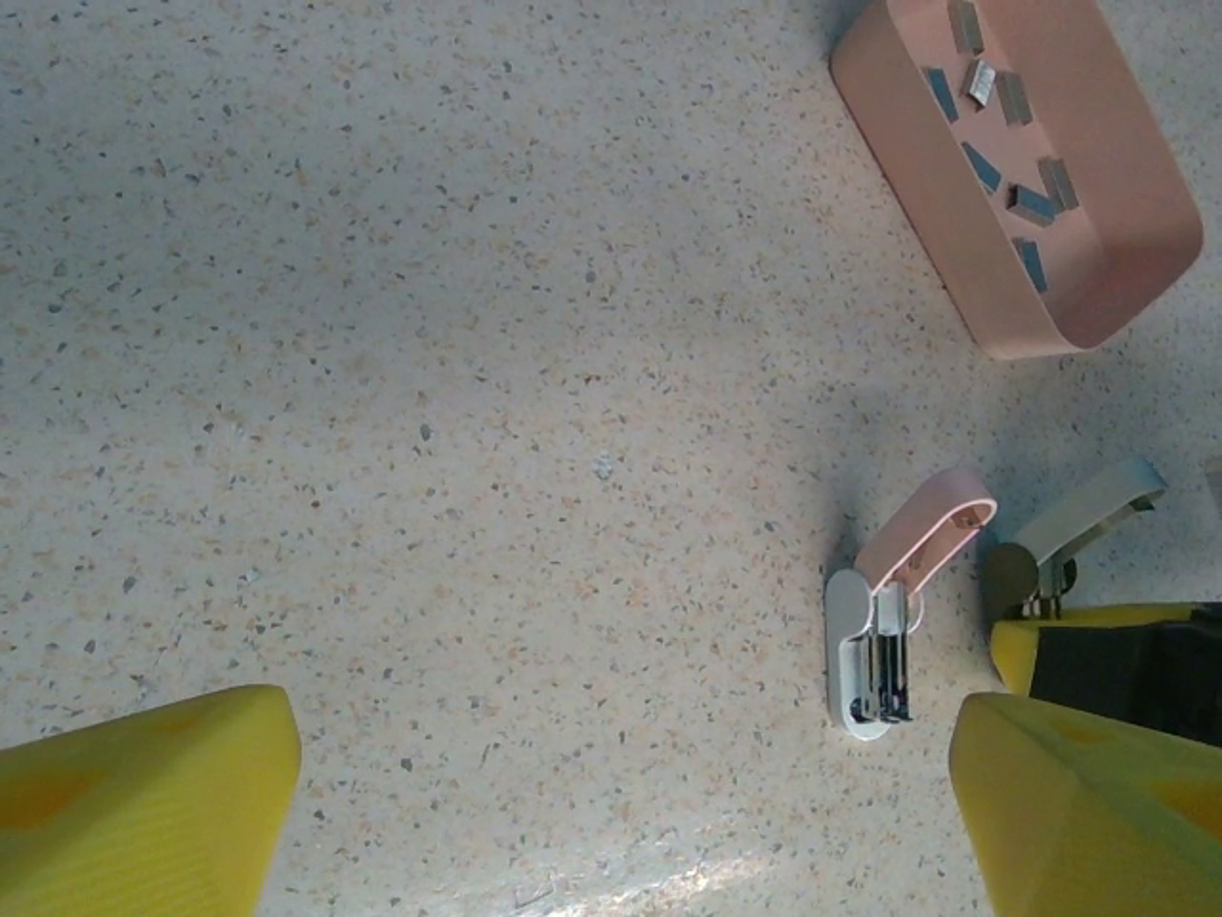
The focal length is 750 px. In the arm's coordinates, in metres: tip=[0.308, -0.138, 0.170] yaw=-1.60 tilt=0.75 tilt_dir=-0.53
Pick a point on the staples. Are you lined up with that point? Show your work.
Staples: pixel (1014, 100)
Spot straight below the gripper: (418, 640)
Offset right in the picture ~ 0.281 m
Offset up in the picture ~ 0.262 m
Picture right, in the arm's axes = (cos(yaw), sin(yaw)) = (cos(-1.60), sin(-1.60)) = (-0.029, -1.000)
Picture up, in the arm's axes = (-sin(yaw), cos(yaw)) = (1.000, -0.029)
Move = offset right * picture right + offset up * picture up = 0.281 * (-0.029, -1.000) + 0.262 * (1.000, -0.029) = (0.254, -0.289) m
Goal = tip + move = (0.308, -0.138) + (0.254, -0.289) = (0.562, -0.427) m
Distance to move = sqrt(0.254**2 + (-0.289)**2) = 0.385 m
Lined up (within 0.02 m)? 0.385 >= 0.02, so no
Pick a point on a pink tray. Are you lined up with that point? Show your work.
Pink tray: pixel (955, 230)
Spot straight below the gripper: (418, 640)
Offset right in the picture ~ 0.215 m
Offset up in the picture ~ 0.170 m
Picture right, in the arm's axes = (cos(yaw), sin(yaw)) = (cos(-1.60), sin(-1.60)) = (-0.029, -1.000)
Picture up, in the arm's axes = (-sin(yaw), cos(yaw)) = (1.000, -0.029)
Move = offset right * picture right + offset up * picture up = 0.215 * (-0.029, -1.000) + 0.170 * (1.000, -0.029) = (0.164, -0.220) m
Goal = tip + move = (0.308, -0.138) + (0.164, -0.220) = (0.472, -0.358) m
Distance to move = sqrt(0.164**2 + (-0.220)**2) = 0.274 m
Lined up (within 0.02 m)? 0.274 >= 0.02, so no
